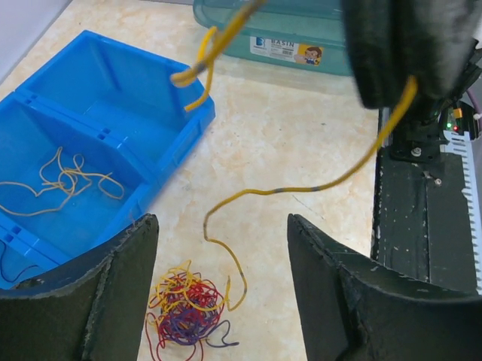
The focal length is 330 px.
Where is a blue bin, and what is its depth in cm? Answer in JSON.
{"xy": [102, 83], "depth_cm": 58.1}
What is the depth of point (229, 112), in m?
0.56
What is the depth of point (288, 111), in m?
0.55
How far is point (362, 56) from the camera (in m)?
0.05
